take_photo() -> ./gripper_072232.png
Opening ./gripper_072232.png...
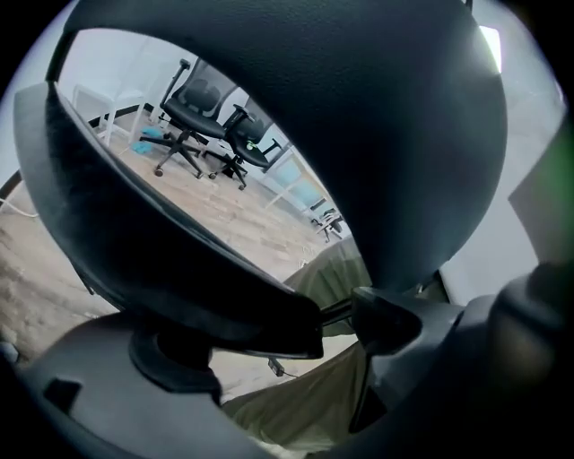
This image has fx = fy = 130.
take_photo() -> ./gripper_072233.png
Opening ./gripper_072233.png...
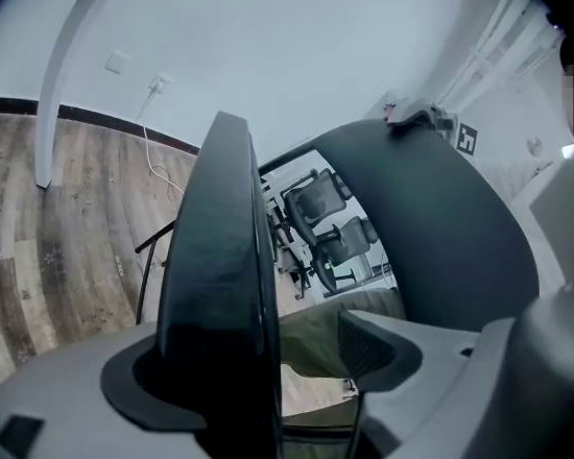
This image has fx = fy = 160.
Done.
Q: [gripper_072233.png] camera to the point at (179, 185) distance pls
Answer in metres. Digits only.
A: 0.90
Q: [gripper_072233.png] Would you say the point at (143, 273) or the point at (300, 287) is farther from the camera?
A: point at (300, 287)
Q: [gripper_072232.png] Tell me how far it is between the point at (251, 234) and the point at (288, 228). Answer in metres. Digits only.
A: 0.82
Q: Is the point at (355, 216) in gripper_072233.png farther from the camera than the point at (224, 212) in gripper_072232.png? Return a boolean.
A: true
